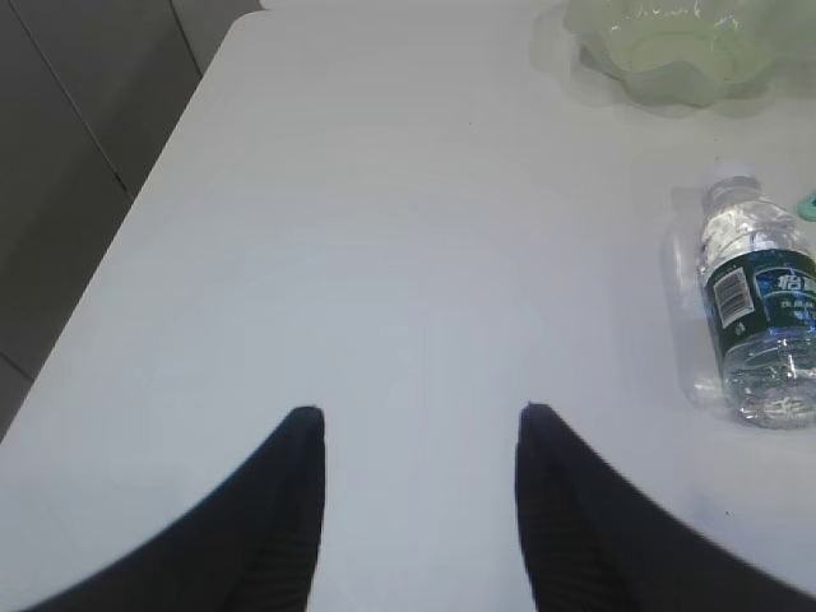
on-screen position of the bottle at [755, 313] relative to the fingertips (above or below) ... Above.
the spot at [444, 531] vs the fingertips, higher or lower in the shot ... Lower.
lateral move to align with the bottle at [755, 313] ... Right 18.1cm.
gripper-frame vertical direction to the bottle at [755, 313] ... Down.
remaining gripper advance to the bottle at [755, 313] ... 20.9cm.
